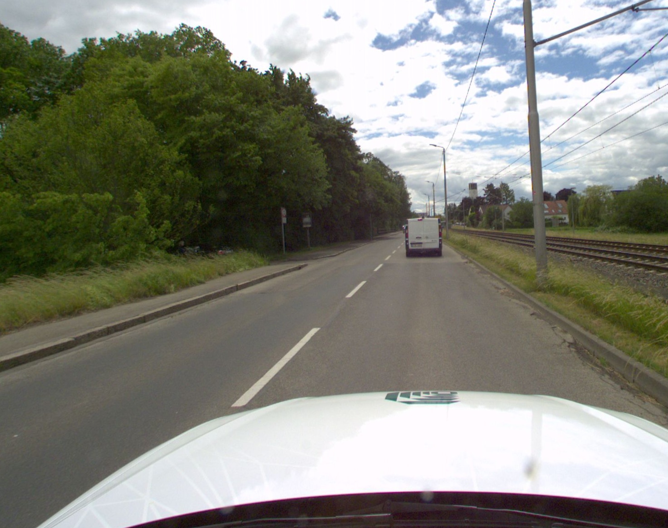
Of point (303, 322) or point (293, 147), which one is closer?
point (303, 322)

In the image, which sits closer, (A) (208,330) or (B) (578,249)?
(A) (208,330)

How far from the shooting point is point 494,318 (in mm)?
6931

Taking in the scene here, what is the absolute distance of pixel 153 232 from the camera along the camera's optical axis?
60.7 feet

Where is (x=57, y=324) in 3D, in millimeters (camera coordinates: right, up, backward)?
(-4918, -1038, -9322)

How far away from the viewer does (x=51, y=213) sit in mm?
18863

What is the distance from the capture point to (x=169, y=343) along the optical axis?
7.22 metres

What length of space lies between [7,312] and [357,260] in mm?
14545

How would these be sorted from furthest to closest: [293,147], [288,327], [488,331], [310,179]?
[310,179] → [293,147] → [288,327] → [488,331]

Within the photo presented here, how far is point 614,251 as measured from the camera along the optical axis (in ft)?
57.3

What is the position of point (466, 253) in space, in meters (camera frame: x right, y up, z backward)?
(6.64, 0.50, -21.22)

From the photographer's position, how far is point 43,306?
9.77m

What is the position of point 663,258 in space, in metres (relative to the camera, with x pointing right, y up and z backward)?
(11.62, 0.11, -13.81)

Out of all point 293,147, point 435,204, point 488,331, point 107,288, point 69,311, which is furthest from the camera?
point 435,204

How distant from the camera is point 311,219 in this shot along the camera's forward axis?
32792mm

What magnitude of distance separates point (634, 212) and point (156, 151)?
6643 centimetres

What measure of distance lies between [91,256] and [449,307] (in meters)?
13.5

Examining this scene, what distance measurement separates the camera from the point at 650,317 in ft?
12.8

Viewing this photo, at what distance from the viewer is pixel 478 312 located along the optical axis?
7602mm

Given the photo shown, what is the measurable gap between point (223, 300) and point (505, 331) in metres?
7.52

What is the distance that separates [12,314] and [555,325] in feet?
31.1

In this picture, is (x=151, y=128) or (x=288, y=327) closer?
(x=288, y=327)

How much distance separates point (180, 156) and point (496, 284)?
1710cm
